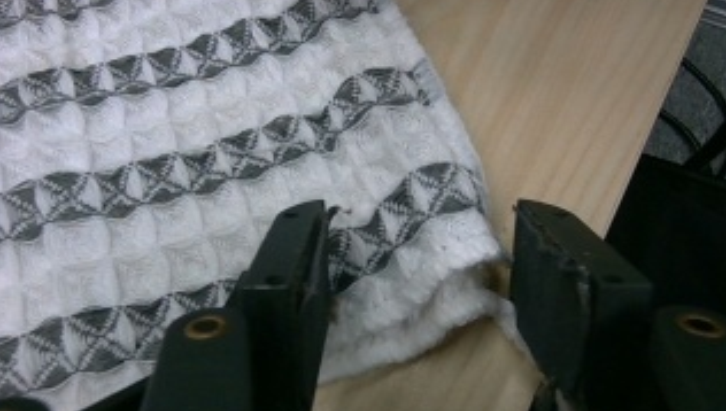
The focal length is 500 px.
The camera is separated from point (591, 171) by 11.8 centimetres.
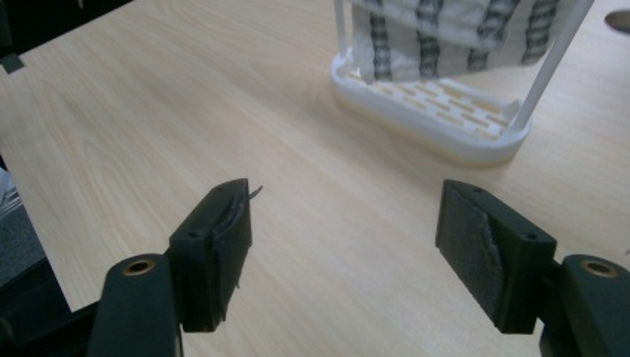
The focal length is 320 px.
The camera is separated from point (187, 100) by 32.3 centimetres.
